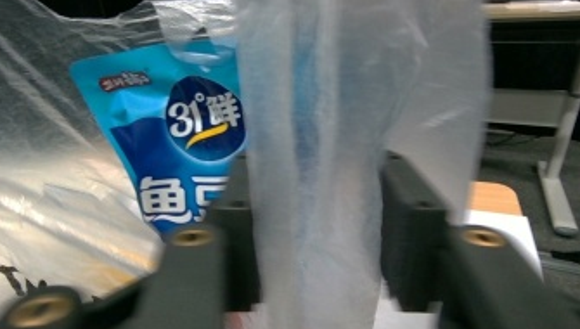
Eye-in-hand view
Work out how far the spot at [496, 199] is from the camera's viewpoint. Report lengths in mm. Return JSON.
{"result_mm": 493}
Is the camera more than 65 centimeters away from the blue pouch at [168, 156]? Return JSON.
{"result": false}
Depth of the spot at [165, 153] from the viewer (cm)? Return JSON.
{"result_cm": 27.3}
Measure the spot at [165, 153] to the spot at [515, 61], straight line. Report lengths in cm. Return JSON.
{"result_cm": 158.0}
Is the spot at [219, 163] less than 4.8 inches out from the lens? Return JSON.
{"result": false}
